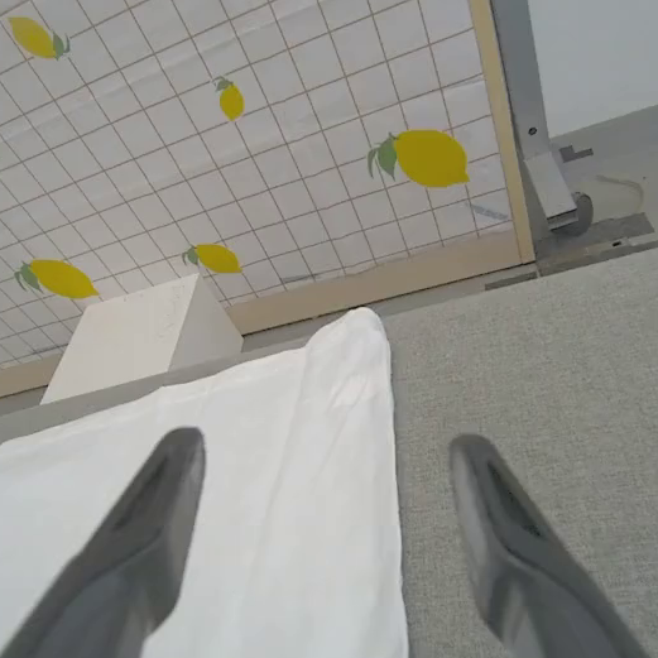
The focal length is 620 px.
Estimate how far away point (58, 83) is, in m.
0.748
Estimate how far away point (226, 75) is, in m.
0.723
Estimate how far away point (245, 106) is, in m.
0.748
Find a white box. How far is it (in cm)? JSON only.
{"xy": [150, 332], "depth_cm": 89.4}
